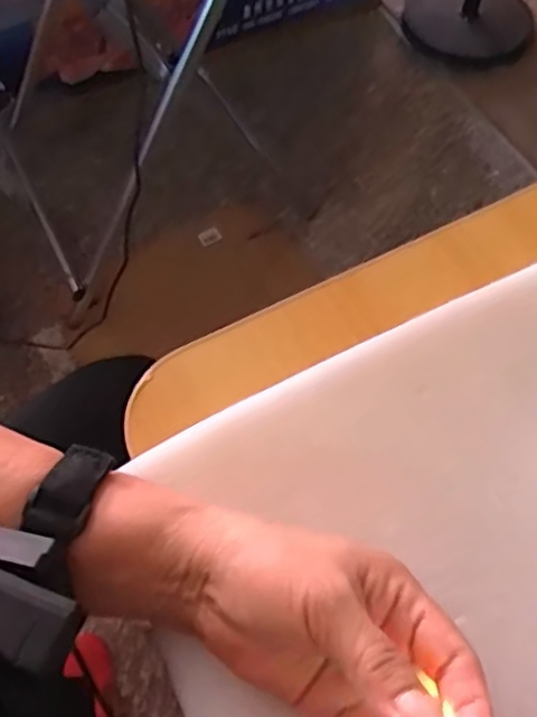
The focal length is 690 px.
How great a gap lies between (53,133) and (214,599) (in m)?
1.302

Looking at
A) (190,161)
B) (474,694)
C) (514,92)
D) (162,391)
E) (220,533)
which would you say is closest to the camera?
(474,694)

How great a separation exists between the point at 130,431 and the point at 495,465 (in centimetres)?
19.6

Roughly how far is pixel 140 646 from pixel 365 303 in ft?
2.457

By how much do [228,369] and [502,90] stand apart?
136.0 centimetres

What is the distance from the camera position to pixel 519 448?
0.361 meters

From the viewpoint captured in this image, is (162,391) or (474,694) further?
(162,391)

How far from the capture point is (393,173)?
145.9 centimetres

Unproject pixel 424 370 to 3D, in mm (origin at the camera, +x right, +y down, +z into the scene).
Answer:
(84, 6, 371)

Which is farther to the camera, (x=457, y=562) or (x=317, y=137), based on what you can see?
(x=317, y=137)

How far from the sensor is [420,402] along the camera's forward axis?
36.7 cm

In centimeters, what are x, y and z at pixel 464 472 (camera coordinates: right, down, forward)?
(10.1, 5.8, 35.8)

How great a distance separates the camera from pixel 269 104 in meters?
1.432

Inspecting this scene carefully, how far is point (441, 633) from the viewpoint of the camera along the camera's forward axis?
27.5cm

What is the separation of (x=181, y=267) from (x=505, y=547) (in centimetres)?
104.6

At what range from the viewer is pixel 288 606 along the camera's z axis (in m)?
0.270

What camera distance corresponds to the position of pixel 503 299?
38.2cm

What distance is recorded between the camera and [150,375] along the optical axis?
0.394 m

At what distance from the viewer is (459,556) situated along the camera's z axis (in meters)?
0.342

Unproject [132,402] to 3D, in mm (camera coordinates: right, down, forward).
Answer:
(-77, 25, 392)

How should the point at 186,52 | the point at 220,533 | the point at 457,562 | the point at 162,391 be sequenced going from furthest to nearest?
the point at 186,52, the point at 162,391, the point at 457,562, the point at 220,533

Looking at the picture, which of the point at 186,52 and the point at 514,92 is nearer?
the point at 186,52

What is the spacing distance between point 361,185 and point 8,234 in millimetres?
713
